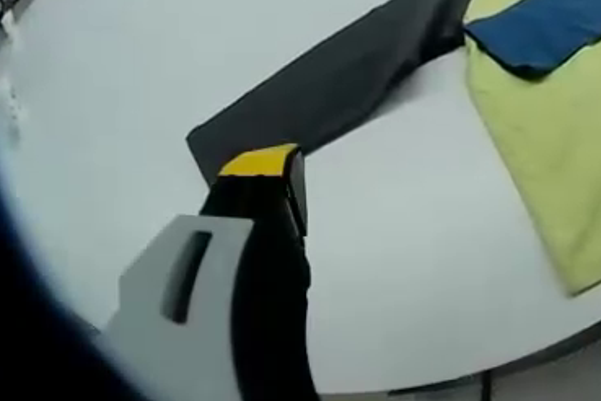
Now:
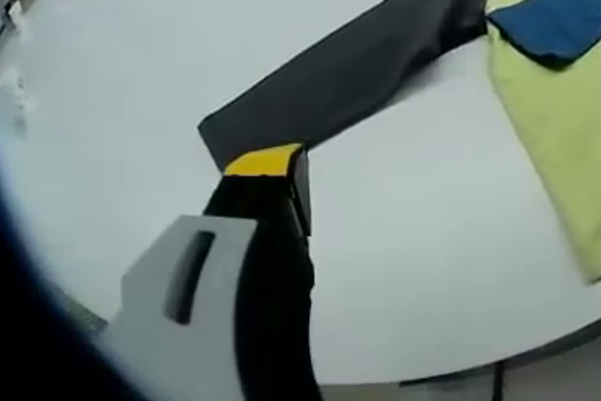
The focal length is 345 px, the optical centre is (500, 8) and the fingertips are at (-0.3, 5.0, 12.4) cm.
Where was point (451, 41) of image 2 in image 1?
[432, 52]
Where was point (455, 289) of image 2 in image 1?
[438, 300]
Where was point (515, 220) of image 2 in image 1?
[496, 230]
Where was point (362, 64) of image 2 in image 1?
[347, 76]
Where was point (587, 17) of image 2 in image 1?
[567, 25]
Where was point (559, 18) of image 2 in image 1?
[539, 28]
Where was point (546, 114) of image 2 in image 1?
[523, 125]
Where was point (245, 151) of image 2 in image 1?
[240, 152]
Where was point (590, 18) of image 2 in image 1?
[570, 27]
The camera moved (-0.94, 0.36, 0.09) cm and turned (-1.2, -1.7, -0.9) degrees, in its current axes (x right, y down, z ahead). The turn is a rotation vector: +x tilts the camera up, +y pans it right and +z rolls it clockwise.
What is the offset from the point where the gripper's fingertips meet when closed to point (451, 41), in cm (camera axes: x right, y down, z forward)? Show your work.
In image 1: (432, 52)
Lens distortion: small
Without the rotation = (432, 52) rotated by (1.2, 1.7, 0.9) degrees = (442, 43)
Shift in x = 442 - 451 = -9 px, too small to triangulate
Depth by eye: about 31.8 cm
Right of the camera = (x - centre x) * depth / focal length = (451 - 500) * 31.8 / 345 = -4.5 cm
Down from the camera = (y - centre y) * depth / focal length = (41 - 8) * 31.8 / 345 = 3.0 cm
Offset = (right, down, depth) - fingertips = (-4.5, 3.0, 31.8) - (-0.3, 5.0, 12.4) = (-4.2, -2.0, 19.4) cm
Between the fingers? no
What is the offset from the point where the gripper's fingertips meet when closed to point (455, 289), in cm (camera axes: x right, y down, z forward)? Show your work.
In image 1: (438, 300)
Lens distortion: too large to triangulate
Depth by eye: about 14.5 cm
Right of the camera: about -2.6 cm
Down from the camera: about 15.8 cm
Offset = (right, down, depth) - fingertips = (-2.6, 15.8, 14.5) - (-0.3, 5.0, 12.4) = (-2.3, 10.8, 2.1) cm
Between the fingers? no
